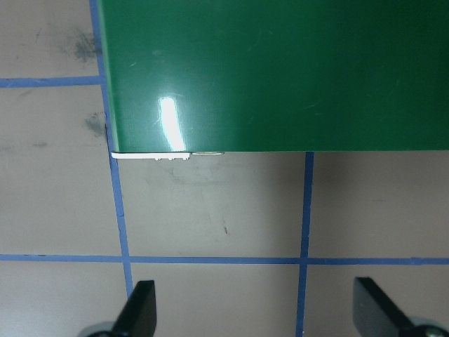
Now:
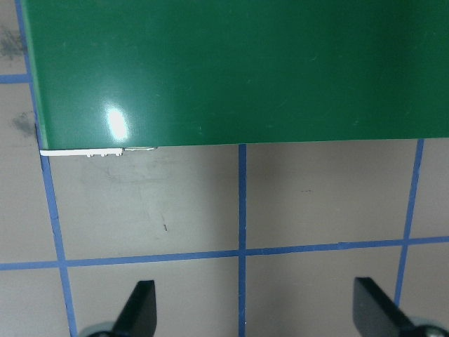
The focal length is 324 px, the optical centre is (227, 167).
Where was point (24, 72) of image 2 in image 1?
[97, 74]
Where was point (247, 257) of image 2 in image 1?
[308, 266]
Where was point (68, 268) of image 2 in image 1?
[131, 264]
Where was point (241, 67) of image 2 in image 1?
[317, 69]
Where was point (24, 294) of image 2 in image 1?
[91, 285]
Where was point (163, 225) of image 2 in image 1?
[224, 228]
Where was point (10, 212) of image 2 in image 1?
[81, 208]
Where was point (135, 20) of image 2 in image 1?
[207, 21]
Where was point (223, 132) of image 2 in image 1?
[294, 138]
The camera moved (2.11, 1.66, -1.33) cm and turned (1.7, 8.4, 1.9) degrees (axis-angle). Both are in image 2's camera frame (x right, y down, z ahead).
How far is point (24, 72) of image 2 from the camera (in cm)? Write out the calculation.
Match in image 1: (97, 74)
Lens distortion: small
With the camera's turn undone = (97, 74) rotated by (-1.7, -8.4, -1.9) degrees = (36, 83)
Shift in x = 36 - 24 = 12 px
Pixels from centre = 36 - 227 = -191 px
Depth = (focal length * move right - pixels from centre * move ahead) / shift = (324 * 2.11 - (-191) * (-1.33)) / 12 = (683.64 - 254.03) / 12 = 429.61 / 12 = 35.8 cm
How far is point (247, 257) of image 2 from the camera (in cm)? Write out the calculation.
Match in image 1: (308, 266)
Lens distortion: small
With the camera's turn undone = (308, 266) rotated by (-1.7, -8.4, -1.9) degrees = (263, 272)
Shift in x = 263 - 247 = 16 px
Pixels from centre = 263 - 227 = 36 px
Depth = (focal length * move right - pixels from centre * move ahead) / shift = (324 * 2.11 - 36 * (-1.33)) / 16 = (683.64 - (-47.88)) / 16 = 731.52 / 16 = 45.7 cm
